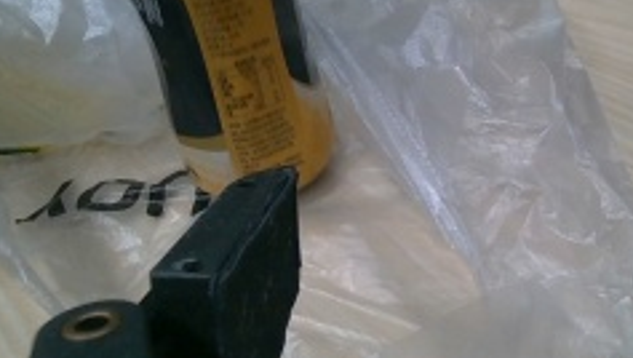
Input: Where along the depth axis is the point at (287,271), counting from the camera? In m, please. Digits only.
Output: 0.094
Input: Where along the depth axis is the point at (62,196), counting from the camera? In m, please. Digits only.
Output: 0.259
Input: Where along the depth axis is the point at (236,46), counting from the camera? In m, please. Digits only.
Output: 0.178
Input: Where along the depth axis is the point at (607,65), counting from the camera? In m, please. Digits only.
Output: 0.269
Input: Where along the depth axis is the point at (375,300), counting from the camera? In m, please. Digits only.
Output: 0.200
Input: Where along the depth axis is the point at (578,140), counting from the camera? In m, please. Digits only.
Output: 0.219
